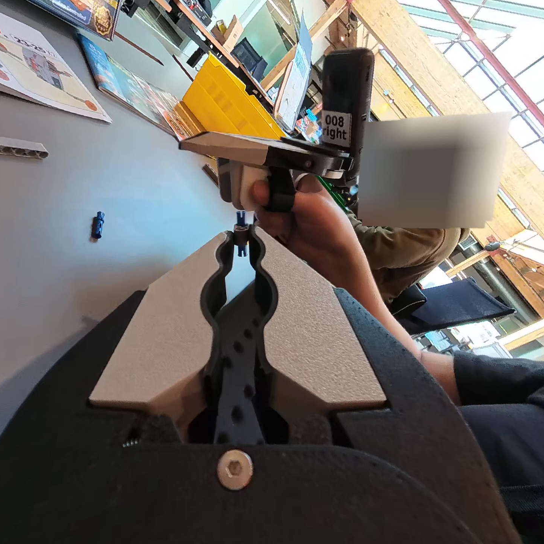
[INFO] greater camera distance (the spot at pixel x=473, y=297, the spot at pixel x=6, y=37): spot at pixel x=473, y=297
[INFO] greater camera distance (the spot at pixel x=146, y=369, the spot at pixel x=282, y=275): spot at pixel x=282, y=275
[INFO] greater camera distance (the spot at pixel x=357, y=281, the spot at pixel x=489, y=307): spot at pixel x=489, y=307
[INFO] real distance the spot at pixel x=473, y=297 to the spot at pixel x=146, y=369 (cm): 146
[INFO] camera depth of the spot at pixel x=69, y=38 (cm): 35
